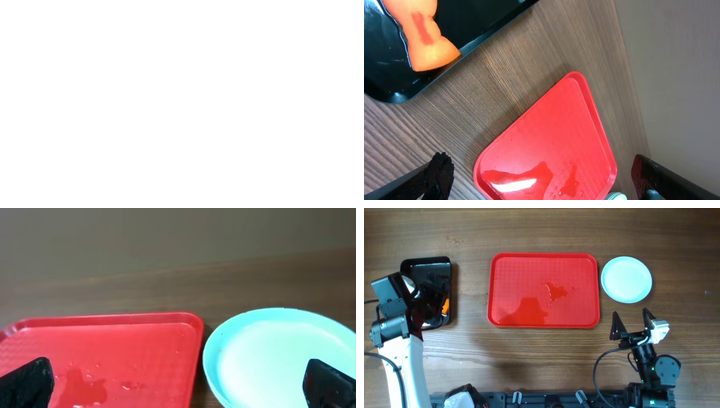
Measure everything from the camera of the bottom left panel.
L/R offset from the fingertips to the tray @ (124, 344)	Left 8.7 cm.
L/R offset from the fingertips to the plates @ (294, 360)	Right 13.8 cm.
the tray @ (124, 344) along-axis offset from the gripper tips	25.8 cm.
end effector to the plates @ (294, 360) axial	17.1 cm.
